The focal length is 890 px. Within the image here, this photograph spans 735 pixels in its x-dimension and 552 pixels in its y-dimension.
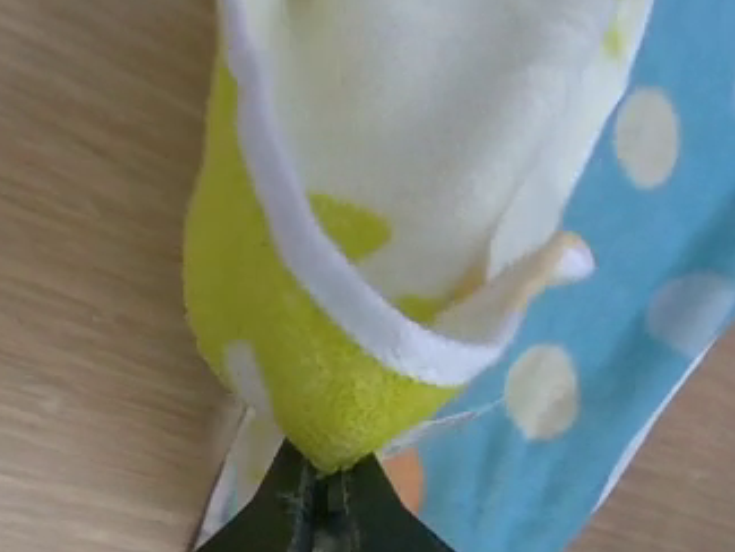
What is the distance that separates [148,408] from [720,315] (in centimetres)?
27.4

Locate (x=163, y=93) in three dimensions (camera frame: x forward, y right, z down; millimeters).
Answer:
(314, -71, -63)

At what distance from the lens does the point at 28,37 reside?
11.45 inches

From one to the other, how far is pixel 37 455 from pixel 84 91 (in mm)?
124

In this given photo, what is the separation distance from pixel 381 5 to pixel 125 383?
0.155 metres

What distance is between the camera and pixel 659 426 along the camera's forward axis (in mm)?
445

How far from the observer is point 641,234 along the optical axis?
0.432 meters

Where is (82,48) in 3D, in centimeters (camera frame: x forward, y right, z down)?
(30.0, -9.5, -7.5)

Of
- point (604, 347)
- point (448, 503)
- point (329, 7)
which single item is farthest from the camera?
point (604, 347)

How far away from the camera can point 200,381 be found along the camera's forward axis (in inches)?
12.73

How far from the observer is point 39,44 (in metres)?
0.292

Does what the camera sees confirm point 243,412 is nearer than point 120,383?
No

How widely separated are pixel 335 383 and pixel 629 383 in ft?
1.029

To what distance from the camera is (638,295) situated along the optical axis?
43.3cm

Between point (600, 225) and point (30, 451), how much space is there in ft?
0.880

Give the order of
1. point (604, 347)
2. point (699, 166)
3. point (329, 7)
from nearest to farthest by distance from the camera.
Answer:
point (329, 7)
point (604, 347)
point (699, 166)

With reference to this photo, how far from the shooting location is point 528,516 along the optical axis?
386 millimetres

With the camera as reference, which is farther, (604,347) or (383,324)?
(604,347)

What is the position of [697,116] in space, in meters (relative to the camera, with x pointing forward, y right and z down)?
(0.446, 0.162, -0.078)

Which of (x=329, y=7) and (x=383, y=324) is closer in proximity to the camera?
(x=383, y=324)

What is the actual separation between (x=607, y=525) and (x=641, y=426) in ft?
0.192

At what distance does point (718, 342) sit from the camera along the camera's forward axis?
46.5 centimetres

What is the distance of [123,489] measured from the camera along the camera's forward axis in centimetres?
31.0
